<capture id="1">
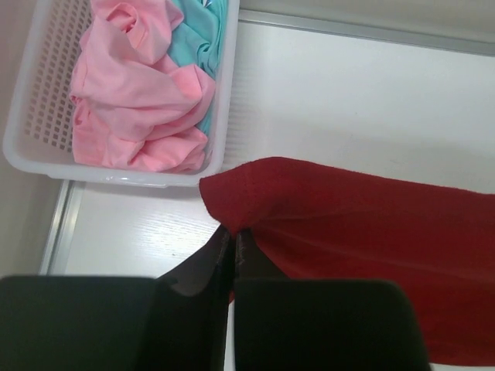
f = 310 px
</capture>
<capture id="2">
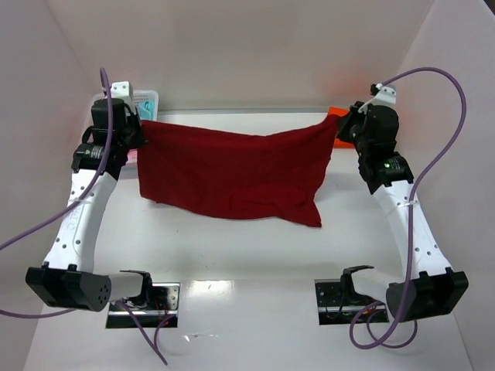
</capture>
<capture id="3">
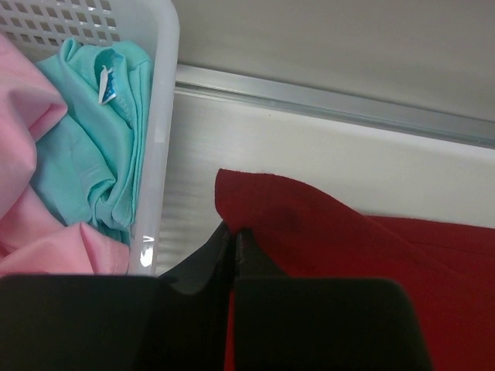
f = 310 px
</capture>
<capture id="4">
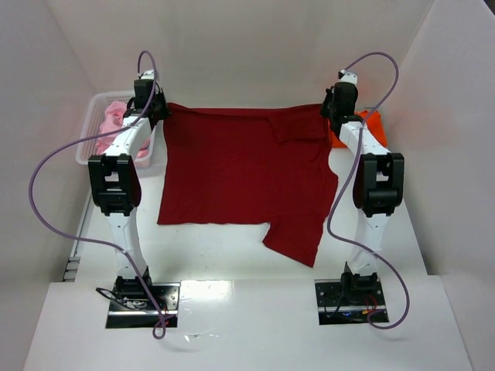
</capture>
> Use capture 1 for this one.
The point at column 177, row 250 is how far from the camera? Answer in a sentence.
Judging by eye, the point at column 177, row 250 is 0.440 m from the camera.
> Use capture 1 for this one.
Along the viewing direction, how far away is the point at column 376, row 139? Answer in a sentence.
From the lens, the point at column 376, row 139 is about 0.481 m away.
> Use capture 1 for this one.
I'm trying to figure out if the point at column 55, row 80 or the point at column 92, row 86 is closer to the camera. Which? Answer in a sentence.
For the point at column 55, row 80 versus the point at column 92, row 86, closer to the camera is the point at column 92, row 86.
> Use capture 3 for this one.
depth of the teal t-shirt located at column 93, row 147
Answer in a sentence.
Judging by eye, the teal t-shirt located at column 93, row 147 is 0.227 m from the camera.
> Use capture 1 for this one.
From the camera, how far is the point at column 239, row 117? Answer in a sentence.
The estimated depth of the point at column 239, row 117 from the camera is 0.483 m.
